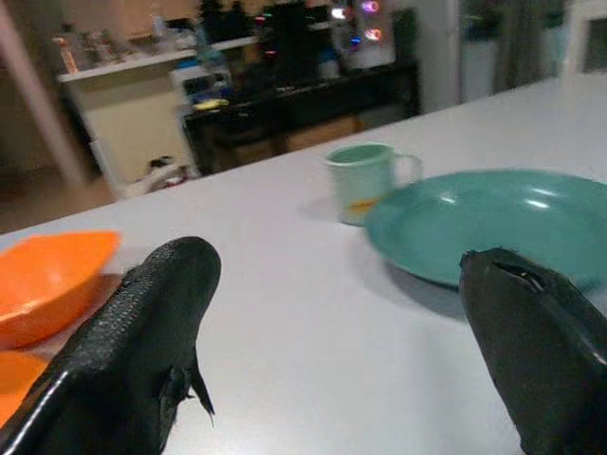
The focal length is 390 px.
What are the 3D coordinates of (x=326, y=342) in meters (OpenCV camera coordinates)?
(0.015, 0.083, 0.286)

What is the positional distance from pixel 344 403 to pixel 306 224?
10.29 inches

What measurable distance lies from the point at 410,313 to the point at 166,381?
0.25 metres

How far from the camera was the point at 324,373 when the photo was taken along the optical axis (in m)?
0.26

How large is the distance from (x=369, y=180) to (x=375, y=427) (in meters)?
0.26

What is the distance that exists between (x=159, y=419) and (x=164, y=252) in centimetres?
3.2

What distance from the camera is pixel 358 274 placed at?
13.94 inches

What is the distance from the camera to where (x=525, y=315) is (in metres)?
0.07

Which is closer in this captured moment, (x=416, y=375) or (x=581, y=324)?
(x=581, y=324)

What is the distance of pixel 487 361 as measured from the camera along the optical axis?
90 millimetres

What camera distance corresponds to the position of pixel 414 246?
36.6cm

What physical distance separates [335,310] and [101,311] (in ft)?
0.86

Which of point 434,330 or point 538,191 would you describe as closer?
point 434,330

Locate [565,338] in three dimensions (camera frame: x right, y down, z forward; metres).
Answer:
(0.043, 0.018, 0.064)

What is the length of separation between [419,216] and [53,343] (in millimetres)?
370

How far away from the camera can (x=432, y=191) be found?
1.436 feet

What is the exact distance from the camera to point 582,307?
0.07 metres

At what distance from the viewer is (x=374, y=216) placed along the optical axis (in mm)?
393

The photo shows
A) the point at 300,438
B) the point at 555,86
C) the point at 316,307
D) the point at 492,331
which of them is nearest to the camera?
the point at 492,331

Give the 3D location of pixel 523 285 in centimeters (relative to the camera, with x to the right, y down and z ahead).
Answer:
(4.2, 1.1, 7.4)

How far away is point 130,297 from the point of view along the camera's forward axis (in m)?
0.07

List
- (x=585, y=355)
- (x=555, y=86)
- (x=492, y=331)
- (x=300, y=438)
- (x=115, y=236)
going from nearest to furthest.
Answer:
(x=585, y=355), (x=492, y=331), (x=300, y=438), (x=115, y=236), (x=555, y=86)

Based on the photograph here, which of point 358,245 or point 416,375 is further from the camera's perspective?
point 358,245
